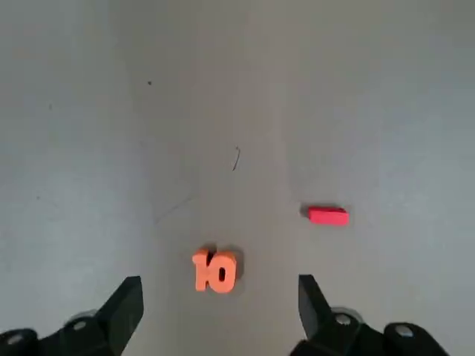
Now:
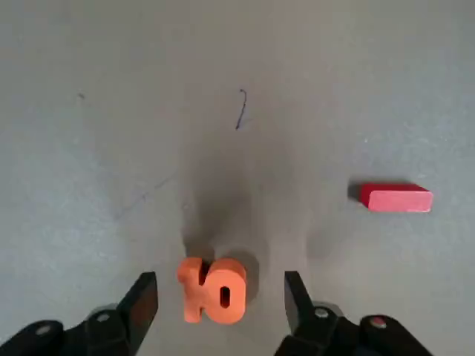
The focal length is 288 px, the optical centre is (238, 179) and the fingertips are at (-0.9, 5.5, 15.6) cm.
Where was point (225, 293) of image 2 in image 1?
[222, 272]
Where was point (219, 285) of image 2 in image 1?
[218, 267]
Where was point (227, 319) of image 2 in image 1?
[223, 289]
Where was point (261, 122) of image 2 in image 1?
[248, 167]
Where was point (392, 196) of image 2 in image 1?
[326, 215]
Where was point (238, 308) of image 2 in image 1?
[230, 282]
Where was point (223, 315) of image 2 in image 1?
[220, 286]
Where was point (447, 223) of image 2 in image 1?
[361, 234]
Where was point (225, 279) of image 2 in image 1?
[223, 263]
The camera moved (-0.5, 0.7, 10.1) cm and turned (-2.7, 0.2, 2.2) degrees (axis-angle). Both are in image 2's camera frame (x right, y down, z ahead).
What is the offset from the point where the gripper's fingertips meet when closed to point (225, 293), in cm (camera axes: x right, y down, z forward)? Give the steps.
Match in image 1: (222, 272)
Lens distortion: small
With the camera's turn undone = (222, 272) rotated by (2.7, -0.2, -2.2) degrees = (224, 258)
Parallax in y = 258 - 293 = -35 px
Pixels from centre = 258 - 179 = 79 px
Depth = (focal length · move down - pixels from centre · move ahead) / parallax = (288 · 0.7 - 79 · 10.1) / (-35) = (201.6 - 797.9) / (-35) = -596.3 / (-35) = 17.0 cm
Right of the camera = (x - centre x) · depth / focal length = (225 - 238) · 17.0 / 288 = -0.8 cm
Down from the camera = (y - centre y) · depth / focal length = (293 - 179) · 17.0 / 288 = 6.7 cm
From the fingertips = (right, down, depth) - fingertips = (-0.8, 6.7, 17.0) - (-0.9, 5.5, 15.6) = (0.1, 1.2, 1.4) cm
Between the fingers? maybe
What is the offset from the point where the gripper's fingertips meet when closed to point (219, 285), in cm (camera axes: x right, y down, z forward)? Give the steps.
Match in image 1: (218, 267)
Lens distortion: small
With the camera's turn undone = (218, 267) rotated by (2.7, -0.2, -2.2) degrees = (220, 253)
Parallax in y = 253 - 285 = -32 px
Pixels from centre = 253 - 179 = 74 px
Depth = (focal length · move down - pixels from centre · move ahead) / parallax = (288 · 0.7 - 74 · 10.1) / (-32) = (201.6 - 747.4) / (-32) = -545.8 / (-32) = 17.1 cm
Right of the camera = (x - centre x) · depth / focal length = (219 - 238) · 17.1 / 288 = -1.1 cm
Down from the camera = (y - centre y) · depth / focal length = (285 - 179) · 17.1 / 288 = 6.3 cm
From the fingertips = (right, down, depth) - fingertips = (-1.1, 6.3, 17.1) - (-0.9, 5.5, 15.6) = (-0.2, 0.8, 1.5) cm
Between the fingers? maybe
